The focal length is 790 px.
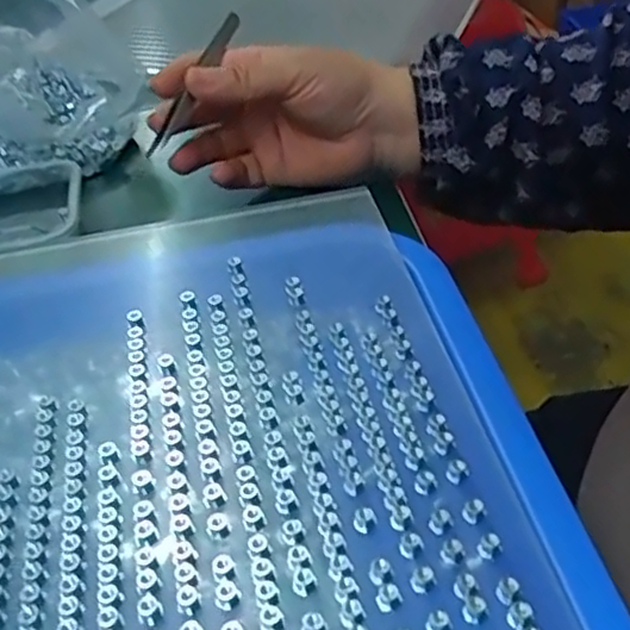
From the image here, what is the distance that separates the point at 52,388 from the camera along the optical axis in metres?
0.329

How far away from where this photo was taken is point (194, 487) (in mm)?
243

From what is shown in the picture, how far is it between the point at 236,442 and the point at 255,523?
0.032m

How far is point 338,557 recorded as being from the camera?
22.2 cm

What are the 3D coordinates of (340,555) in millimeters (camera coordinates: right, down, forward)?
(7, 68, 223)

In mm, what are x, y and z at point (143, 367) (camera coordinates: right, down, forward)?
(-62, 19, 287)

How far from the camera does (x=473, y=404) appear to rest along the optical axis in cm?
26.2

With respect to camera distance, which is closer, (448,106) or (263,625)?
(263,625)

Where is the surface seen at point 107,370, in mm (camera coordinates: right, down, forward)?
(-86, 23, 332)

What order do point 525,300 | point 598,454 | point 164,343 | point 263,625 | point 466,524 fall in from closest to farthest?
point 263,625
point 466,524
point 164,343
point 598,454
point 525,300

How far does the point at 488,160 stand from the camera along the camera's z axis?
40.5cm

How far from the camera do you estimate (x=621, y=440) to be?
14.61 inches

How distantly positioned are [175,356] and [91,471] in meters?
0.054

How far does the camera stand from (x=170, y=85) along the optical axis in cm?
39.0

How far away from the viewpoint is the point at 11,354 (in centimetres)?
33.9

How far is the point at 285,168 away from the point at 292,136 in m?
0.020

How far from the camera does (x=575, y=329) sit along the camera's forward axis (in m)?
1.575

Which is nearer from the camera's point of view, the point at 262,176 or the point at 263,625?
the point at 263,625

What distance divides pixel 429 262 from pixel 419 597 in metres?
0.160

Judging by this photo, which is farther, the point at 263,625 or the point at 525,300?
the point at 525,300

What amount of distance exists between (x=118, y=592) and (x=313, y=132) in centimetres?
26.0

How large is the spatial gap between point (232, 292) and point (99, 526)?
4.38 inches

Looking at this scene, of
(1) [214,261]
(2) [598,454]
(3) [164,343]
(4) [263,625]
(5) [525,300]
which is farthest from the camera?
(5) [525,300]
